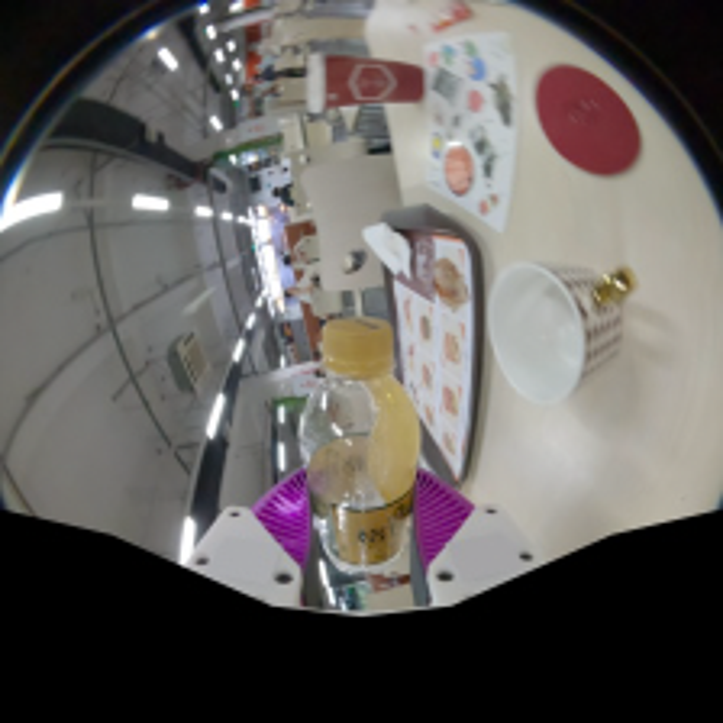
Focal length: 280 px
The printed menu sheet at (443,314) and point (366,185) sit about 444 mm from each other.
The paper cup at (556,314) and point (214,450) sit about 4568 mm from each other.
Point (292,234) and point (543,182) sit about 6818 mm from each other.
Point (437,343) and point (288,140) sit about 2994 mm from each other.
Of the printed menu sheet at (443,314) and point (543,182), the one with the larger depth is the printed menu sheet at (443,314).
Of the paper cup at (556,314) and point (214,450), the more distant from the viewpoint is point (214,450).
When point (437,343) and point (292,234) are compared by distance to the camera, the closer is point (437,343).
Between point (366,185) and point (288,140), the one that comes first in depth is point (366,185).
